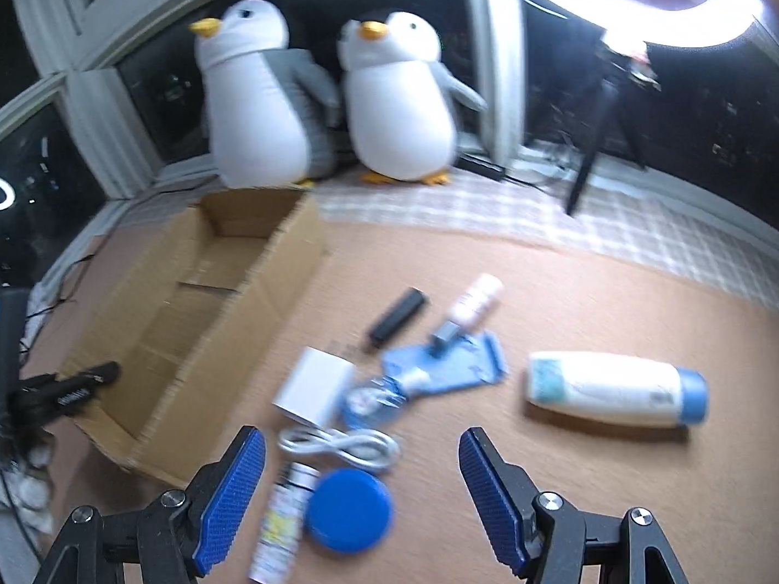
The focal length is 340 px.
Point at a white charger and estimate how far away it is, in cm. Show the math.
Location: (312, 384)
Edges: (295, 421), (335, 355)
Size in pixels = √((335 − 295)² + (421 − 355)²) = 77 px
Real size ≈ 5.0 cm
Depth = focal length × real size / size in pixels = 340 × 5.0 / 77 = 22.1 cm
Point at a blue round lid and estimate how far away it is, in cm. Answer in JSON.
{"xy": [349, 510], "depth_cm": 17.5}
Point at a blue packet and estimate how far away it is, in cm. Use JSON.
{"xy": [447, 365], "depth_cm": 22.3}
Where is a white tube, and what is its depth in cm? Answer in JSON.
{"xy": [279, 521], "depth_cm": 17.9}
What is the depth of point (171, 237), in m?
0.32
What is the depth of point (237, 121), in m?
0.32
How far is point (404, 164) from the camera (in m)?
0.34
